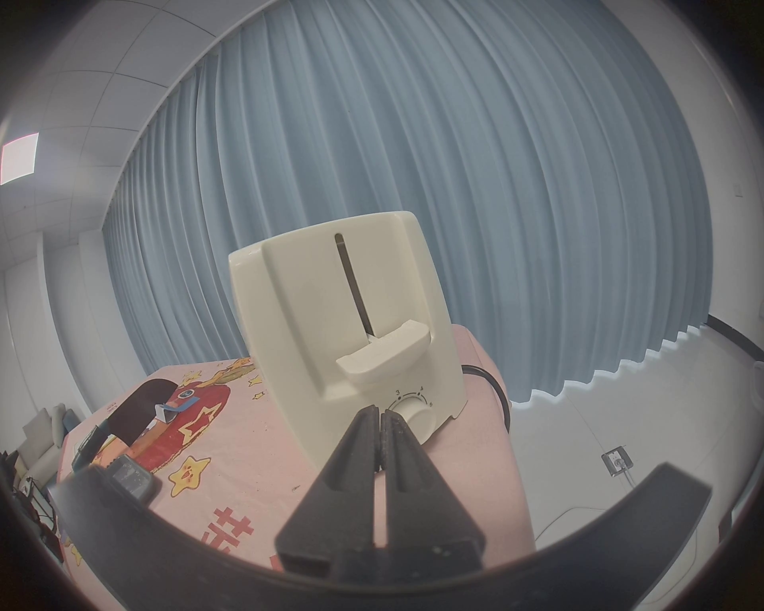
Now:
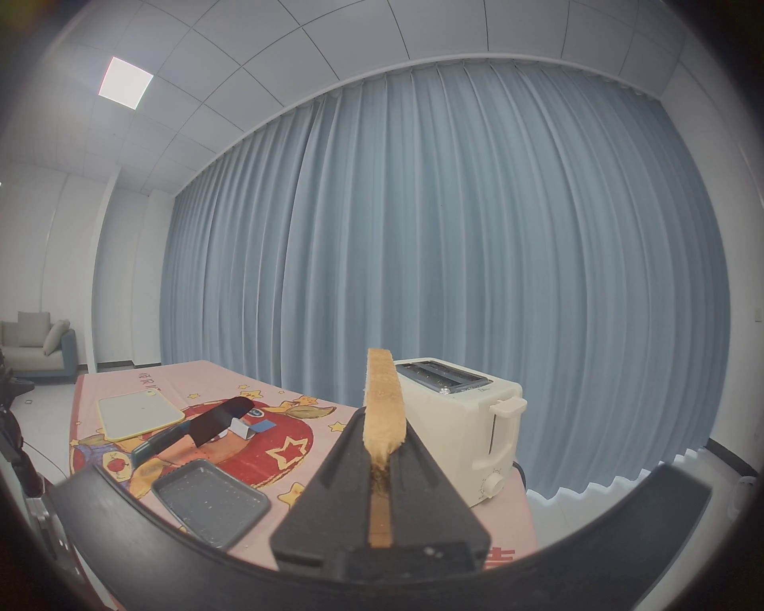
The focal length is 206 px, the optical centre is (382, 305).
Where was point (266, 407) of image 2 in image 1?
[199, 384]
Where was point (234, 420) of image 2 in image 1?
[157, 407]
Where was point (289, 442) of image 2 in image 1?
[203, 412]
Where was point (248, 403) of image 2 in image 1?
[173, 386]
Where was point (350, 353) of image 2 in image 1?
hidden
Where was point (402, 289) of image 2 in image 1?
[329, 212]
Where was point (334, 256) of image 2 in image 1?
[252, 208]
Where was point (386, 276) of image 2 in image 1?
[308, 205]
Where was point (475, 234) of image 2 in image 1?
[392, 126]
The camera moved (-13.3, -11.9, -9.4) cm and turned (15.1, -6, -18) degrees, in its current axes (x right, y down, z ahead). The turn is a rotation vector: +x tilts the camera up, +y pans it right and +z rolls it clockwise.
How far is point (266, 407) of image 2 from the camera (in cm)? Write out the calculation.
In image 1: (199, 384)
Lens distortion: too large to triangulate
Depth by eye ≈ 44.7 cm
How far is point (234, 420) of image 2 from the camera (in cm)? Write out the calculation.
In image 1: (157, 407)
Lens distortion: too large to triangulate
Depth by eye ≈ 32.4 cm
